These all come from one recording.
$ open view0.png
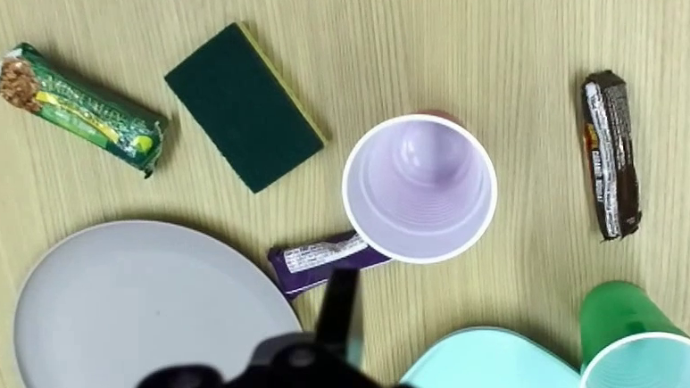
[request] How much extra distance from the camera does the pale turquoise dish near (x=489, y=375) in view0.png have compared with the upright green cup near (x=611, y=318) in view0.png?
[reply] approx. 9.0 centimetres
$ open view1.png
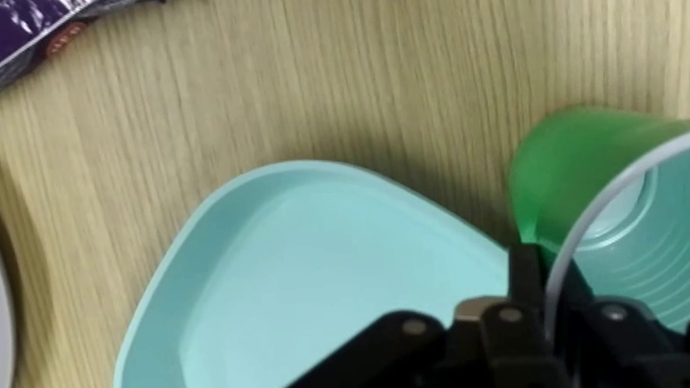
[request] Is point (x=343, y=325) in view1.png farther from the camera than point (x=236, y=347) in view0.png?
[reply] no
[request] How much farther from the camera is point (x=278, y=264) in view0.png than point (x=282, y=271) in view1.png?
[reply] 23.9 centimetres
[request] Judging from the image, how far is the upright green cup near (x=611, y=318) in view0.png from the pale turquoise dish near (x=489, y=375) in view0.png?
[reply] approx. 13.0 centimetres
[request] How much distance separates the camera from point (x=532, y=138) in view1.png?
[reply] approx. 24.4 centimetres
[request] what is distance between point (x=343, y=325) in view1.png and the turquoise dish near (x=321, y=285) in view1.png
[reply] approx. 2.1 centimetres
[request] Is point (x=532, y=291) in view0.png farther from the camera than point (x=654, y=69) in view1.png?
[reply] yes
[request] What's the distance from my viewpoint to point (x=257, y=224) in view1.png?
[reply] approx. 28.7 centimetres
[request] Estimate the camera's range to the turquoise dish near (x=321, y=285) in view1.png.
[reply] approx. 28.9 centimetres
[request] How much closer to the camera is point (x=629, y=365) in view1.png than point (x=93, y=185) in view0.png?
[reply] 45.5 centimetres
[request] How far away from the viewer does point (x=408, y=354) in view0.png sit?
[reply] approx. 54.7 centimetres
